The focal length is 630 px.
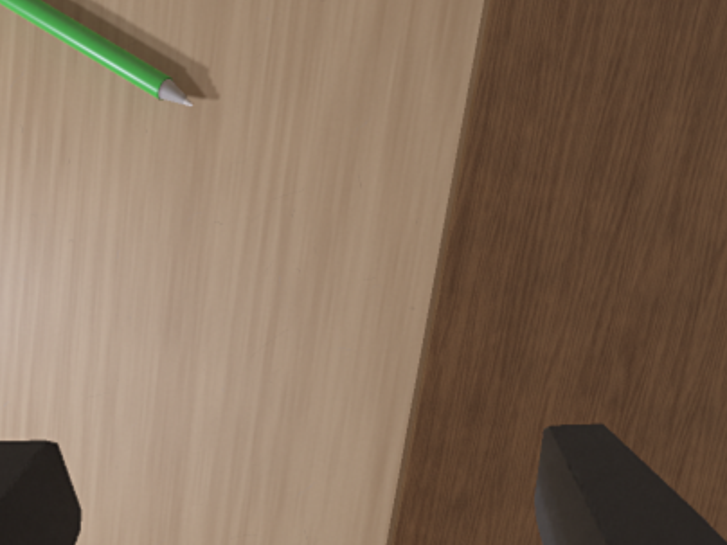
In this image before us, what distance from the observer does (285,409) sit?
0.28m

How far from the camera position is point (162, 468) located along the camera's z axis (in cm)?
29.7

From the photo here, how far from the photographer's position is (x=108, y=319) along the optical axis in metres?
0.29

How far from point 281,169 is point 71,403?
0.514 ft

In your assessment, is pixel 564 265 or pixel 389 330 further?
pixel 564 265

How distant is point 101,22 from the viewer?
271 millimetres

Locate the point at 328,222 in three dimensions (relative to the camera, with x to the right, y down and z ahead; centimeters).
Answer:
(-1.5, -2.1, 26.4)

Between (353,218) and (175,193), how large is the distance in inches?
3.18

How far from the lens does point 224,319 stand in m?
0.28

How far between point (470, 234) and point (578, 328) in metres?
0.20

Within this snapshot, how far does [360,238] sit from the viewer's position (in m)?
0.26

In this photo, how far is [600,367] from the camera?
0.91 meters

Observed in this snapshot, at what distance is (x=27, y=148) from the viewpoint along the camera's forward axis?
0.29 m

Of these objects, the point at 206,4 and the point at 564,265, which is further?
the point at 564,265

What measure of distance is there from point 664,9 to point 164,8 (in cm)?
76.5

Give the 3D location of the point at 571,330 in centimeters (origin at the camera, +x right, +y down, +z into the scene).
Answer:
(29.5, 8.2, 90.6)
